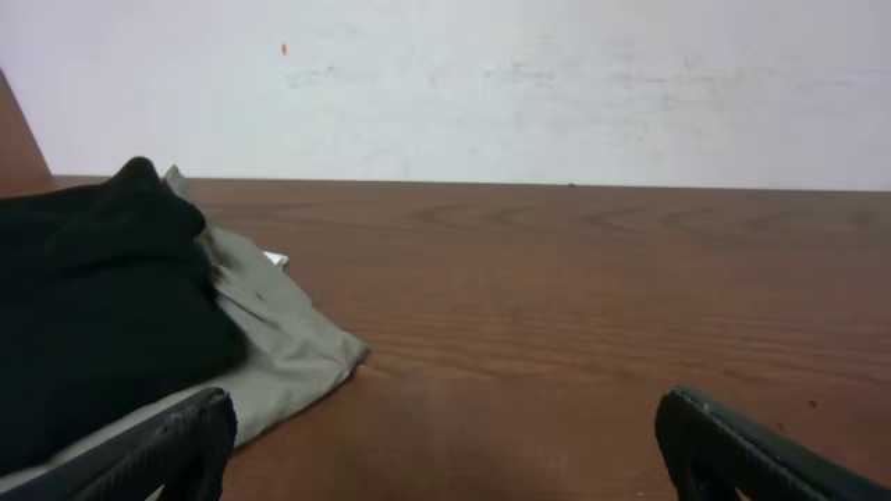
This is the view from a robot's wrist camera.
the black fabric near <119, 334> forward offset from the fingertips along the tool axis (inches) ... 4.9
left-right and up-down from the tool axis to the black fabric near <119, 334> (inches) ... 6.9 left, then 2.9 down
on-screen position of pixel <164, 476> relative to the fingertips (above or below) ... below
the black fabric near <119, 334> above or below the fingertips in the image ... above
